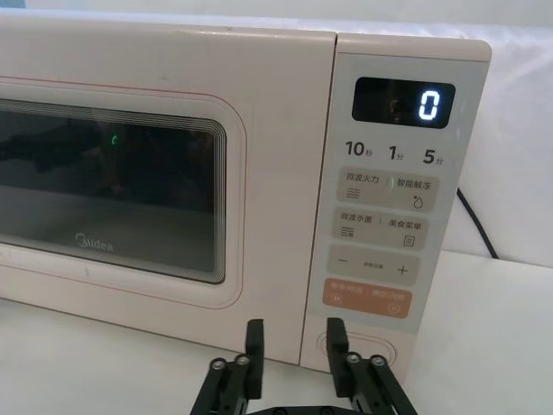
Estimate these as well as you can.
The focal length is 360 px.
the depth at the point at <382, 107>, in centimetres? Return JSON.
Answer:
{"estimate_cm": 19.8}
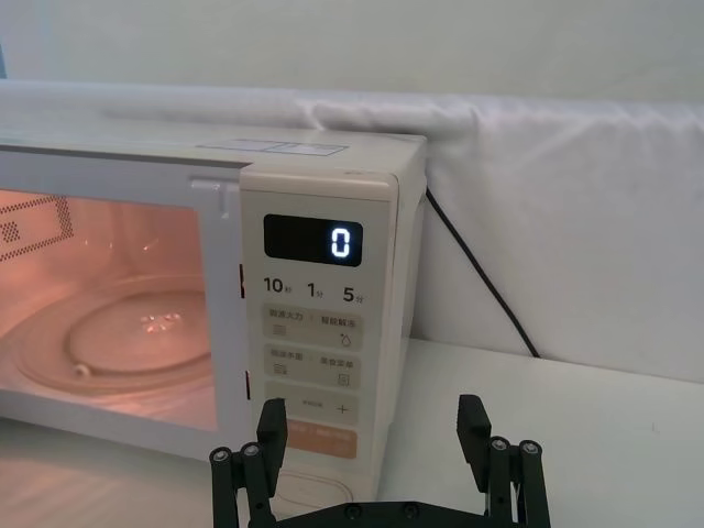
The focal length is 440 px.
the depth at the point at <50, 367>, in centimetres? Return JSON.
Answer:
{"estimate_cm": 37.9}
